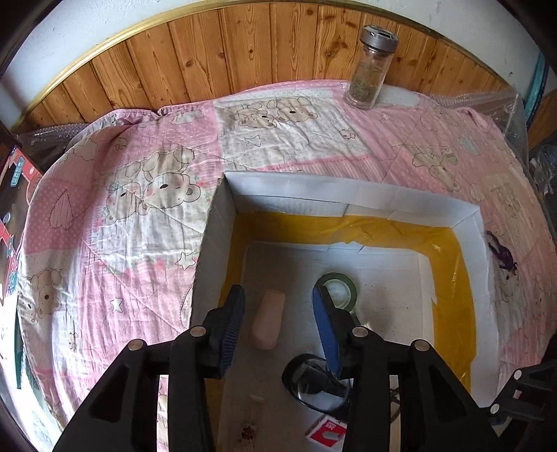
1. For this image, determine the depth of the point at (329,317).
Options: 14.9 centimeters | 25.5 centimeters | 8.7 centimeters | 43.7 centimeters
8.7 centimeters
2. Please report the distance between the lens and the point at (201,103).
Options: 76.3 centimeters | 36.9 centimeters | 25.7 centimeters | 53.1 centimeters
36.9 centimeters
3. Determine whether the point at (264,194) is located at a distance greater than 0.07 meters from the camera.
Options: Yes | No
Yes
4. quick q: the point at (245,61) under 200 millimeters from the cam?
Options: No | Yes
No
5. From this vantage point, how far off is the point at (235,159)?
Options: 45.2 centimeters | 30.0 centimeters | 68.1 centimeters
30.0 centimeters
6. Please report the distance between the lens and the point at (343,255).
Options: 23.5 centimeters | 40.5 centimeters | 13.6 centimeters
23.5 centimeters
